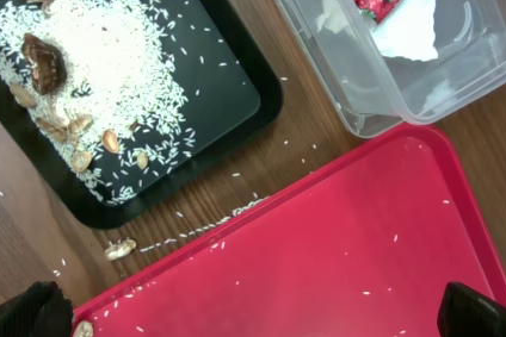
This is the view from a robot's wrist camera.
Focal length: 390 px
How far must the jaws travel forward to reach the level of the black tray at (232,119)? Reply in plain English.

25.3 cm or so.

You're trying to reach the black tray. Move left or right? Reply in plain English.

From what I can see, left.

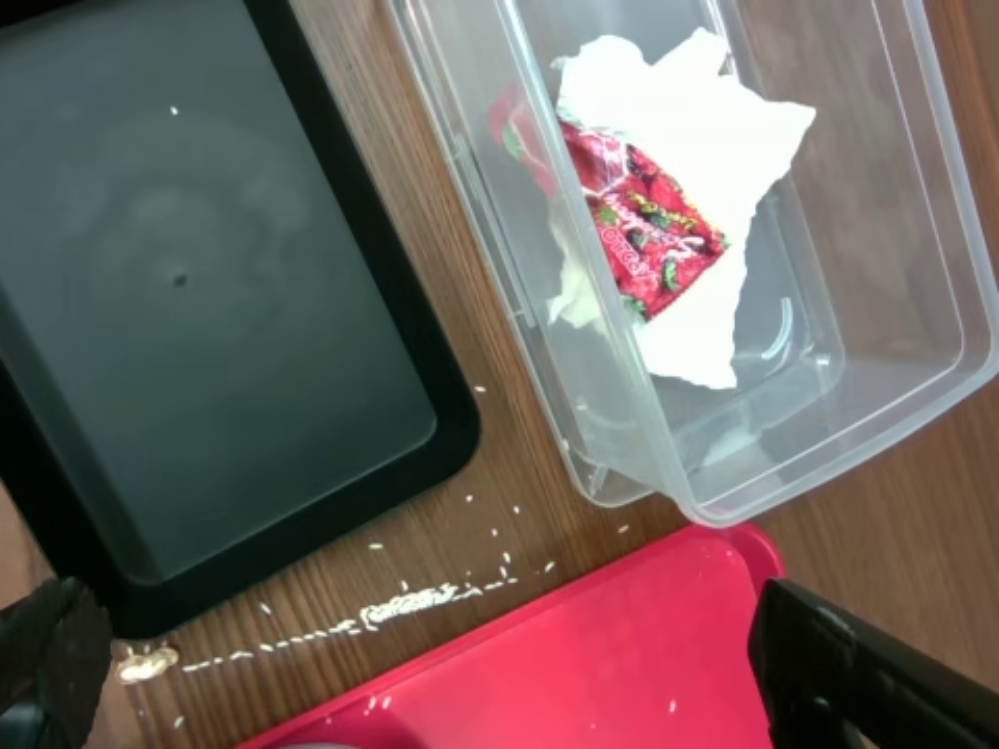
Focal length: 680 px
How far must the jaws travel forward to reach the level of the white napkin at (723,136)? Reply in plain English.

28.7 cm or so.

You're trying to reach the white napkin. Move left or right? Reply in plain English.

From what I can see, right.

